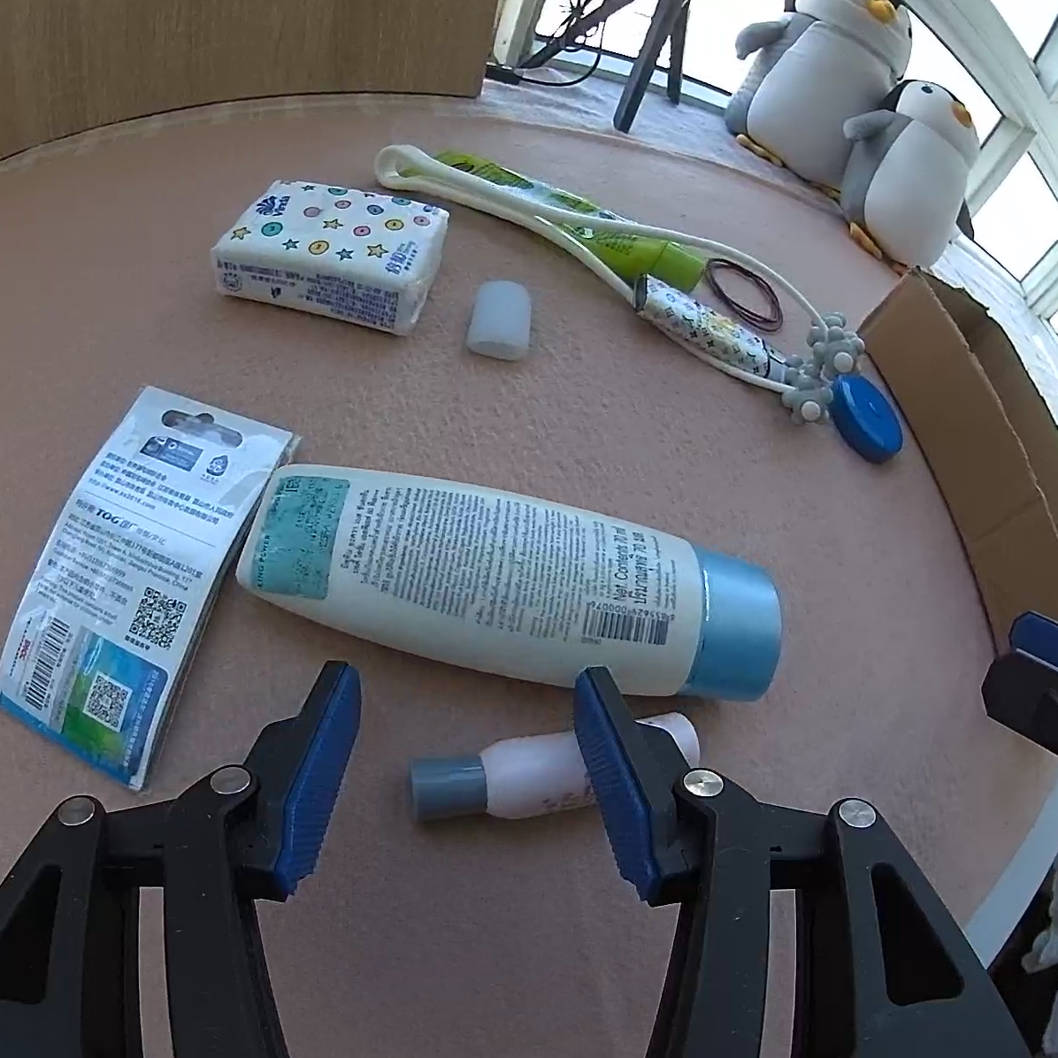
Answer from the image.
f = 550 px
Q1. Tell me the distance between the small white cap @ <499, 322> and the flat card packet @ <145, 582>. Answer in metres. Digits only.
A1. 0.140

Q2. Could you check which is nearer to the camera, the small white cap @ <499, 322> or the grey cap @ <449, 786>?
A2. grey cap

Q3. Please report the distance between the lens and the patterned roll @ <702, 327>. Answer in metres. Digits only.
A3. 0.200

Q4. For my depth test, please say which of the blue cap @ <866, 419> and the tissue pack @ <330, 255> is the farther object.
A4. blue cap

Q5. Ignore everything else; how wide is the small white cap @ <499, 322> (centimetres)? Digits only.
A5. 2.2

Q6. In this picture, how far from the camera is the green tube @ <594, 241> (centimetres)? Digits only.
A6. 21.1

